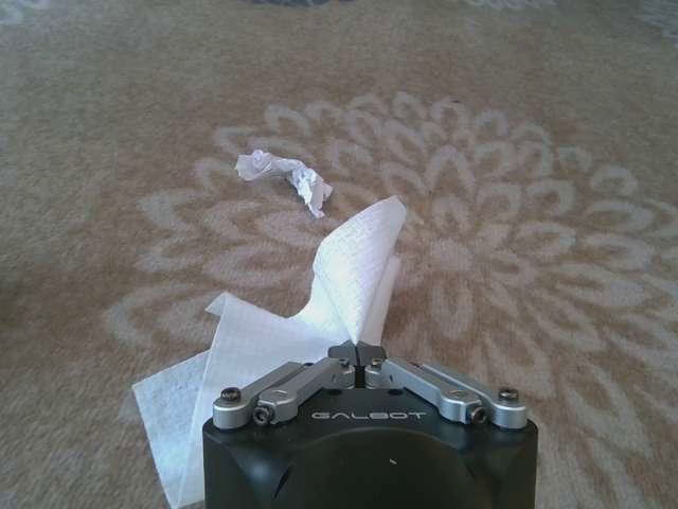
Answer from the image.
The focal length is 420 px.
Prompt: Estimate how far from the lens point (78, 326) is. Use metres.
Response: 0.241 metres

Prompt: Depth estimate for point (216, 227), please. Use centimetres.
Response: 30.0 centimetres

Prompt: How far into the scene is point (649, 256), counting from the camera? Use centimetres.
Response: 32.1 centimetres

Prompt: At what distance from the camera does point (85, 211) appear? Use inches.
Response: 11.7 inches

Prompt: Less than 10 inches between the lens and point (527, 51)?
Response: no

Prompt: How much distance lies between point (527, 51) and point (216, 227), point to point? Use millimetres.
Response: 478 millimetres

